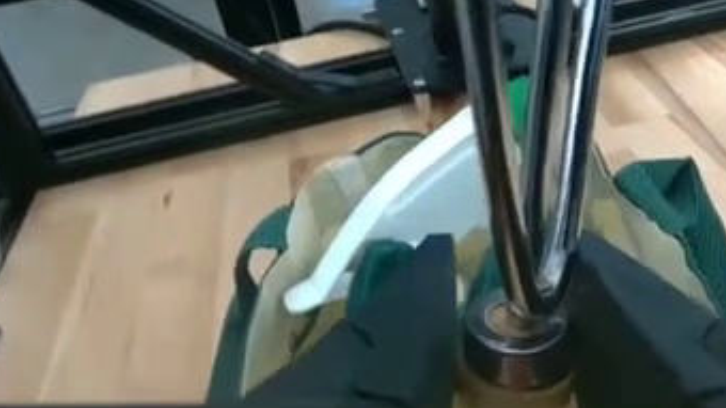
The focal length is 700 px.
Q: where's the mini rake located at (487,75) from the tool tip, lateral vertical and depth
No need to be exact.
A: Move the gripper 5 millimetres left, 33 millimetres up and 13 millimetres back.
Q: What is the vertical displacement of the metal collar located at (515,364) from the gripper axis in the gripper's frame? No need to be exact.
A: 4 millimetres down in the wrist view.
Q: Give the depth of the metal collar located at (515,364) relative to the camera. No need to be exact.
A: That's 91 millimetres.
